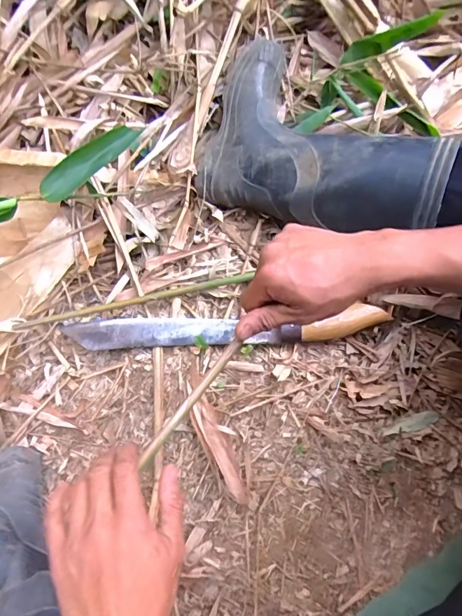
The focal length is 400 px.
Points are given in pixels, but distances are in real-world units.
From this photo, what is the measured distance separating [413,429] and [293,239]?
0.326m

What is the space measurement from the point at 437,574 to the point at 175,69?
790mm

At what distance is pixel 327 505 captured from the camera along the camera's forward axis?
19.18 inches

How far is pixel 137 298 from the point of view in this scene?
579mm

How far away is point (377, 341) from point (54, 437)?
1.563ft

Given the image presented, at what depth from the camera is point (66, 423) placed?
22.11 inches

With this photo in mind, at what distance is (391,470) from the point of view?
50.5 centimetres

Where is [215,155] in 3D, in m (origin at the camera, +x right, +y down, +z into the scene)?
(-0.023, -0.237, 0.623)

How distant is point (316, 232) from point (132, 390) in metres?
0.353

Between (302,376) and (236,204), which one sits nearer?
(302,376)

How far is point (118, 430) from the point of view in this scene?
557mm

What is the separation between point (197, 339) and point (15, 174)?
0.416 m

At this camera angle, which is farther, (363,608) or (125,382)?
(125,382)

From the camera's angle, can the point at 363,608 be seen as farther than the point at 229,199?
No

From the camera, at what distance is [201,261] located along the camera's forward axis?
614 mm

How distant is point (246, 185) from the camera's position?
59.9 centimetres

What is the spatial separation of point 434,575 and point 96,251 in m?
0.595

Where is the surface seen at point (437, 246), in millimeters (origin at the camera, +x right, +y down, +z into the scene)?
(165, -50, 320)

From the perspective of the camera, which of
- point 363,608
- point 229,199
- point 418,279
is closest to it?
point 418,279

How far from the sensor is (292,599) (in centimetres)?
46.0

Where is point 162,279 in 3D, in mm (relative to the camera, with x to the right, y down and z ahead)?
(-102, -42, 592)

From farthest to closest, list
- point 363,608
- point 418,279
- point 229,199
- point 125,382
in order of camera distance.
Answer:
point 229,199, point 125,382, point 363,608, point 418,279

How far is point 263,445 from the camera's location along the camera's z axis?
1.702 feet
